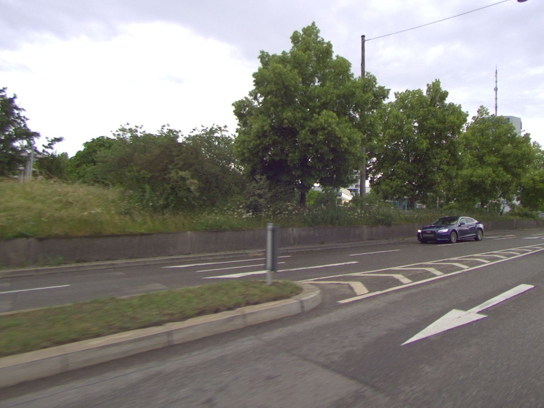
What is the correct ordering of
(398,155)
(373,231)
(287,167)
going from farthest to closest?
(398,155)
(373,231)
(287,167)

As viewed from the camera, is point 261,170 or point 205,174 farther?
point 261,170

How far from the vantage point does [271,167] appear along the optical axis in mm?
19775

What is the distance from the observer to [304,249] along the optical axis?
1638 cm

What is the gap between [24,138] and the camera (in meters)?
39.6

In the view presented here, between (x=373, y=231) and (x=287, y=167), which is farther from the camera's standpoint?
(x=373, y=231)

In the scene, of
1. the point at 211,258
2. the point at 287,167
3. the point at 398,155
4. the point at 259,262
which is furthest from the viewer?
the point at 398,155

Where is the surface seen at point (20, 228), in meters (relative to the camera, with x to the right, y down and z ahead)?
(-7.46, 0.71, 11.28)

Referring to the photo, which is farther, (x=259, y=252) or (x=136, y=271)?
(x=259, y=252)

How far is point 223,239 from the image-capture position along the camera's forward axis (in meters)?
15.0

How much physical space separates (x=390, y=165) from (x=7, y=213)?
2088 cm

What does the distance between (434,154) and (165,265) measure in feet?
62.3

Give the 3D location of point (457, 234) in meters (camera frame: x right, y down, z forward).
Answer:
(9.42, 1.51, 18.26)

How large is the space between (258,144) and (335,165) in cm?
419

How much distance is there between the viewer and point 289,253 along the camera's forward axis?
14.8 m

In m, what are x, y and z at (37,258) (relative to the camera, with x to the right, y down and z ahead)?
(-7.02, 1.57, 11.39)

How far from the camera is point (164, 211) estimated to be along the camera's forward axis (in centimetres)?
1508

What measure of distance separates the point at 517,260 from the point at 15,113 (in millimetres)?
51045

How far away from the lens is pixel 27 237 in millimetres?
11347

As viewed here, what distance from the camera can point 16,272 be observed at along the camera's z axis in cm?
1050

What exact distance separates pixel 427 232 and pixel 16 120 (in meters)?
44.6

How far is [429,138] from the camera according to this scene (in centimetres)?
2339

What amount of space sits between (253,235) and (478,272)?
921 centimetres
